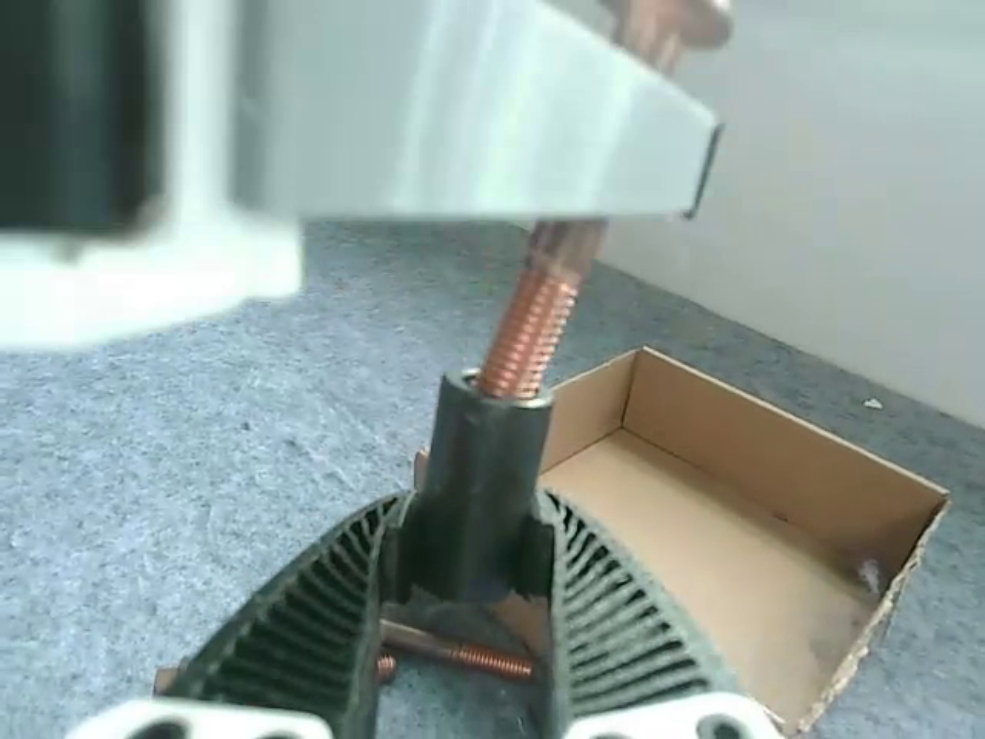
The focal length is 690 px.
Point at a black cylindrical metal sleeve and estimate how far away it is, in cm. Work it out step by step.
Position in the image: (470, 511)
Edges: (426, 479), (531, 501)
Apparent size = √((531 − 426)² + (501 − 479)²) = 107 px
Actual size ≈ 1.8 cm
Distance from the camera = focal length × actual size / apparent size = 690 × 1.8 / 107 = 11.6 cm
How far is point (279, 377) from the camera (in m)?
0.40
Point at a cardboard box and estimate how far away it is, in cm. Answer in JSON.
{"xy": [781, 531], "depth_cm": 32.5}
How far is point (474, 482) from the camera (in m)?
0.11
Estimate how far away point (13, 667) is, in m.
0.23
